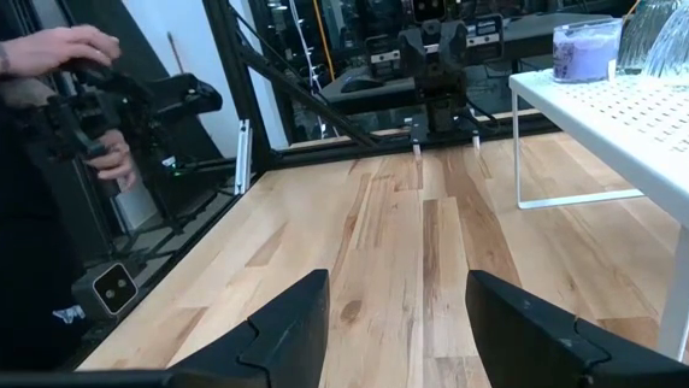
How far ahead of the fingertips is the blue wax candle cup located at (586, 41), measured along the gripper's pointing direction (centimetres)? 24.5 centimetres
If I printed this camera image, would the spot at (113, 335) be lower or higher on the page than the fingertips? lower
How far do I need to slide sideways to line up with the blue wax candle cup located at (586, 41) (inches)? right by 6.4 inches
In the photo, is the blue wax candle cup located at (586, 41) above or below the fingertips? above
